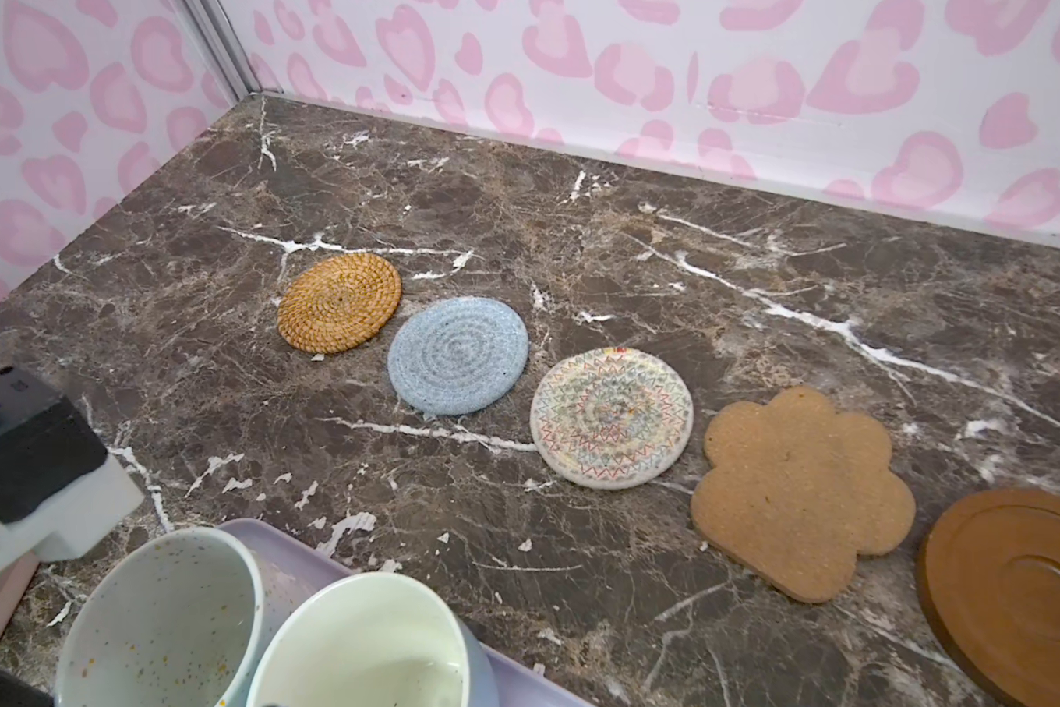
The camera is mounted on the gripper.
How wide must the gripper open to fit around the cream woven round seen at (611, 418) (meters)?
0.107m

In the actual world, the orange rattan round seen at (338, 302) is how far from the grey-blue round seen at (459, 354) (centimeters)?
12.8cm

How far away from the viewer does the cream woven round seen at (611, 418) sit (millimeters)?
347mm

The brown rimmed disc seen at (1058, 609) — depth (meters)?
0.258m

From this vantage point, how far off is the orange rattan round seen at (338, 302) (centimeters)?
44.3cm

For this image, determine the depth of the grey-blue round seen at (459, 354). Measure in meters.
0.394m

